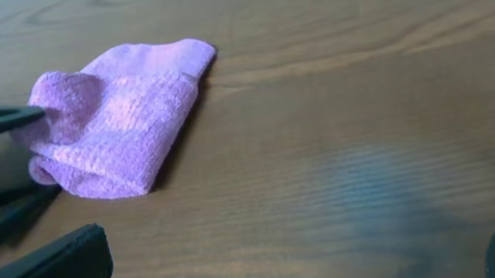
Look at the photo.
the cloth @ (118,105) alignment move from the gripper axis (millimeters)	left: 164, down: 73
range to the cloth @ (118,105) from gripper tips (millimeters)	317
